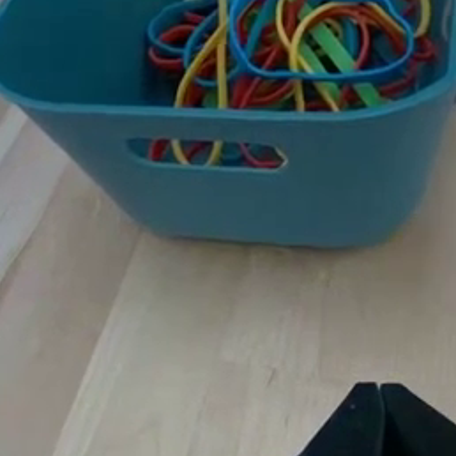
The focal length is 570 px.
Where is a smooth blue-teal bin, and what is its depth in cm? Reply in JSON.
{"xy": [62, 50], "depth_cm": 20.0}
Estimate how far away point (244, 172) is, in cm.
17.0
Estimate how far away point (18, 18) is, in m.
0.180
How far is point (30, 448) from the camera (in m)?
0.194
